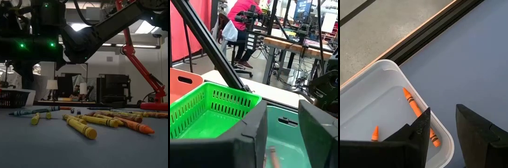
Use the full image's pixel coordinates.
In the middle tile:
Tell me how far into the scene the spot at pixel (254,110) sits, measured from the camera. 8.7 cm
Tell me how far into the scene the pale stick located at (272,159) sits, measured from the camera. 22.2 cm
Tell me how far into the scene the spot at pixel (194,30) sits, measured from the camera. 28.1 cm
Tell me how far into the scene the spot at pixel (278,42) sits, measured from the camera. 140.5 cm
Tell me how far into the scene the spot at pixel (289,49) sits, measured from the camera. 140.6 cm
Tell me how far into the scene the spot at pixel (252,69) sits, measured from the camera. 283.9 cm
